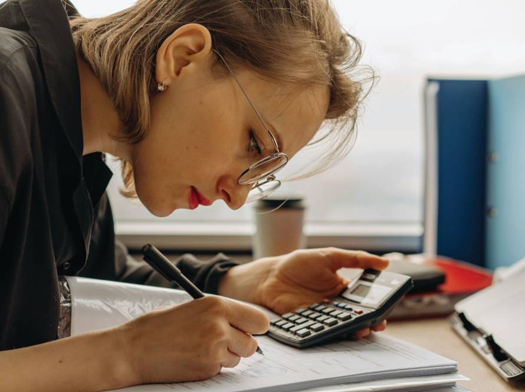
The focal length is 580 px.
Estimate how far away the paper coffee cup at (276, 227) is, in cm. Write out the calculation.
Edges: (278, 196), (278, 255)
Actual span ≈ 11.9 cm
Apparent span = 255 - 196 = 59 px
Depth = focal length * actual span / apparent span = 580 * 11.9 / 59 = 117.0 cm
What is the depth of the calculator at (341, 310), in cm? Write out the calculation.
Edges: (279, 341), (409, 276)
Actual span ≈ 18.2 cm
Apparent span = sqrt((409 - 279)^2 + (341 - 276)^2) = 145 px
Depth = focal length * actual span / apparent span = 580 * 18.2 / 145 = 72.8 cm
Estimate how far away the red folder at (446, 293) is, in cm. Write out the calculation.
Edges: (388, 319), (492, 274)
Actual span ≈ 18.9 cm
Apparent span = sqrt((492 - 388)^2 + (319 - 274)^2) = 113 px
Depth = focal length * actual span / apparent span = 580 * 18.9 / 113 = 97.0 cm
